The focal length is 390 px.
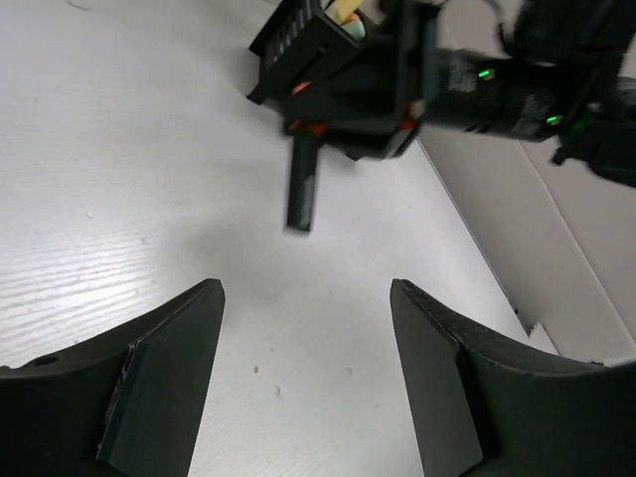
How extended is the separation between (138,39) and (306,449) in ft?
1.381

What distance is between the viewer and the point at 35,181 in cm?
26.6

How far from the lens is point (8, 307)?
226mm

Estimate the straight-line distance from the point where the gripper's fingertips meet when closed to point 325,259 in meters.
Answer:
0.285

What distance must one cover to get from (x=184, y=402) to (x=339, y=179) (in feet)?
1.457

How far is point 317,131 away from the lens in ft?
0.891

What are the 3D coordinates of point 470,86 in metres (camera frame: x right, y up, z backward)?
(0.103, 0.108, -0.265)

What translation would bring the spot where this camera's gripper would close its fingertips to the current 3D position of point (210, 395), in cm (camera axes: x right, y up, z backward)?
(-7.5, -9.4, -13.3)

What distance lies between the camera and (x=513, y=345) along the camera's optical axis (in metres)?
0.082

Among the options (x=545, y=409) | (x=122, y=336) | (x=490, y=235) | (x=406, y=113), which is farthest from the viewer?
(x=490, y=235)

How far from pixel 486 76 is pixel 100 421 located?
29.0 centimetres

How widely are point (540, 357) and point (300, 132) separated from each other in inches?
8.93

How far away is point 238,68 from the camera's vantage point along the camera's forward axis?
48.5 centimetres

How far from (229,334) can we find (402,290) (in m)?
0.221

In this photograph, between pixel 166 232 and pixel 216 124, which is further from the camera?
pixel 216 124

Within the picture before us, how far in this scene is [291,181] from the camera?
26.6 centimetres

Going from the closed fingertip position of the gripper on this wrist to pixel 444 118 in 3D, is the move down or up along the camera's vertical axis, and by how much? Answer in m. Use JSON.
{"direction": "up", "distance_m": 0.106}

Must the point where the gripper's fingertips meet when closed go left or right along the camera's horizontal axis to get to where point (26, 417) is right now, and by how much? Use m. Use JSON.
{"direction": "left", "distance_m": 0.034}

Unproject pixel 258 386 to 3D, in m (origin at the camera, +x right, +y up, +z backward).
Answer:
(-0.050, -0.114, -0.312)

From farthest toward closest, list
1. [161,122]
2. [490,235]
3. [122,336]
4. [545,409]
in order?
[490,235] > [161,122] > [122,336] > [545,409]

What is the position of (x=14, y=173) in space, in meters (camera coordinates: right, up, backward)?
(-0.207, 0.048, -0.260)

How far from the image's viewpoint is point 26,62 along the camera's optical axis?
0.301 m

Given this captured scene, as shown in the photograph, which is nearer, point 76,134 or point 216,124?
point 76,134

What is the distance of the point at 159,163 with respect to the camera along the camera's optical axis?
342 millimetres

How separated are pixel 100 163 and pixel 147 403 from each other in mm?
277

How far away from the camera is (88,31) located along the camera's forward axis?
1.164 ft

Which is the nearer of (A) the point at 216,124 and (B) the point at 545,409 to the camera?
(B) the point at 545,409
